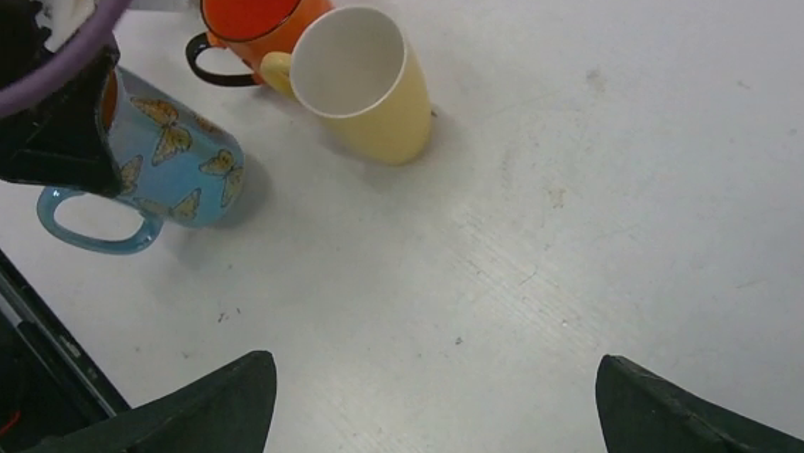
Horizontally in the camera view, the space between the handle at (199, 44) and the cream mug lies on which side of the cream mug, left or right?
left
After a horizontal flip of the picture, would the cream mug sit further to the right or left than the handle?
left
